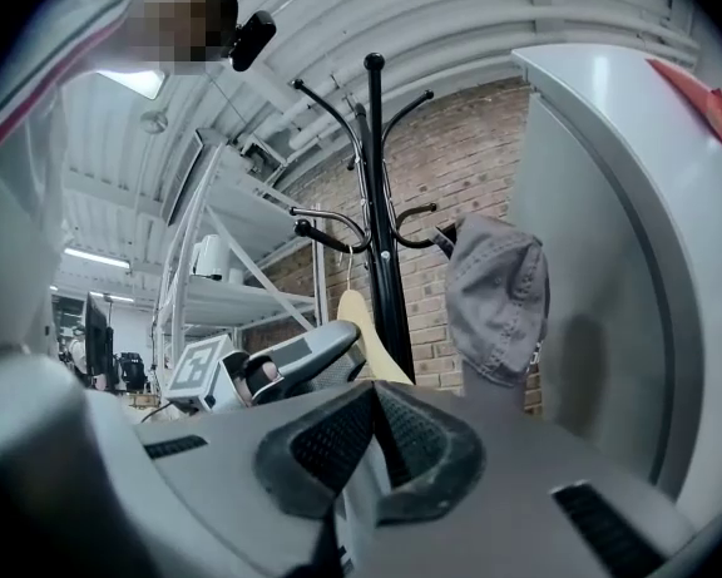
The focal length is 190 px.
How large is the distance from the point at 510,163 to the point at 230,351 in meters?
1.074

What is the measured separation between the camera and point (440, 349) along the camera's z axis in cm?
67.3

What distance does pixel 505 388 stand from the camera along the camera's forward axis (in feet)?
0.515

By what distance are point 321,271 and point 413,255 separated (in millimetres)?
453

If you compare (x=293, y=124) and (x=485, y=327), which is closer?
(x=485, y=327)

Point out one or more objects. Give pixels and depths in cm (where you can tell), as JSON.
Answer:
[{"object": "grey garment", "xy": [497, 300], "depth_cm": 16.4}, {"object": "hanger", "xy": [365, 336]}]

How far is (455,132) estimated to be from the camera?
756mm

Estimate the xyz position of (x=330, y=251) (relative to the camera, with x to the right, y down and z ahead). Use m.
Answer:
(-0.174, -0.212, 1.057)

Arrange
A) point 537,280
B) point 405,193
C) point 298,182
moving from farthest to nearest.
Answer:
point 298,182
point 405,193
point 537,280

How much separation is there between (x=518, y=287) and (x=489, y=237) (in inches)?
2.34

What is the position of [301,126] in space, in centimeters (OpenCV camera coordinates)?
(-45.2, -119.9, 112.9)

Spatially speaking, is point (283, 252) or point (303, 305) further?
point (283, 252)

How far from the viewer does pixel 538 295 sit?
148mm

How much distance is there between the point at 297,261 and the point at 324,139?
3.282ft

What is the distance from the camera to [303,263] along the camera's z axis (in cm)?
116.9

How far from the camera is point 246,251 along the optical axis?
1.184 meters

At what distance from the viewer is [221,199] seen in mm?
709

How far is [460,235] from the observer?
199mm
